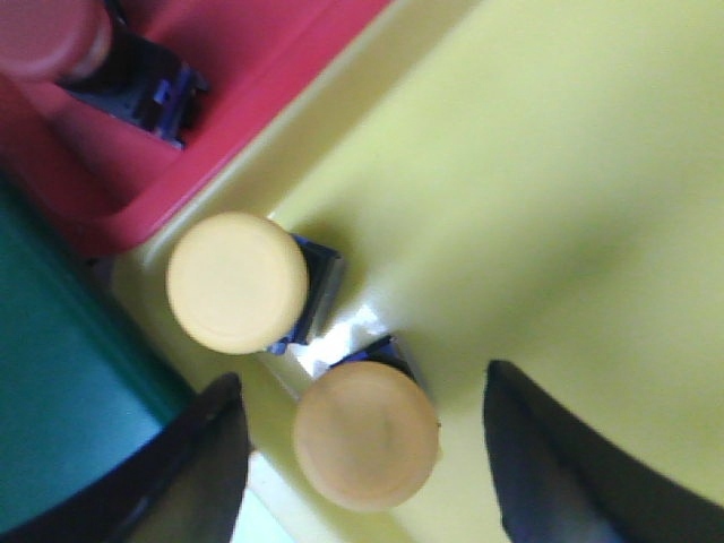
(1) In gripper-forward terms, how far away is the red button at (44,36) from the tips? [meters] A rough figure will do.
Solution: About 0.07 meters.
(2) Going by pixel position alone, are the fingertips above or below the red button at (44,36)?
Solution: In the photo, the fingertips are below the red button at (44,36).
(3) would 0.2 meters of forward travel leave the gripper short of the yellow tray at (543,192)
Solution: no
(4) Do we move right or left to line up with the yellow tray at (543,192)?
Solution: From what I can see, right.
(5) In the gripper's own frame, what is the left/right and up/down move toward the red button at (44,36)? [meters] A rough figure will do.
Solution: Move the gripper 0.09 meters to the left and 0.07 meters up.
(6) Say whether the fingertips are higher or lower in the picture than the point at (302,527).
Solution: In the picture, the fingertips appear higher than the point at (302,527).
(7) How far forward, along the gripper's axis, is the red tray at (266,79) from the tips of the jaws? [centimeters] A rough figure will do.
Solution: About 11 centimeters, forward only.
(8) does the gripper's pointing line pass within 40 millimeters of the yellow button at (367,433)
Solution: yes
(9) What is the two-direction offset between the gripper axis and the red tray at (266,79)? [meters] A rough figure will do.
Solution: The alignment correction needed for the red tray at (266,79) in the tool frame is 0.03 meters to the left and 0.06 meters up.
